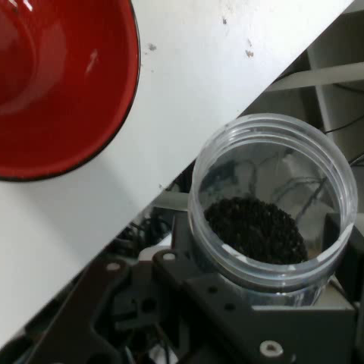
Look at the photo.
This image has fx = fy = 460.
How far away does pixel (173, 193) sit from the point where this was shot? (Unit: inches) approx. 40.6 in
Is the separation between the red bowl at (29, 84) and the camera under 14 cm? no
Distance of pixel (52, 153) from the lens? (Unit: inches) approx. 10.5 in
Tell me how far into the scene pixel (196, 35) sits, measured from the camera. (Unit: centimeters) approx. 41.6 cm
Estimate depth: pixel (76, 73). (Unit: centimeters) approx. 30.3 cm
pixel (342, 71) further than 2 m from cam no
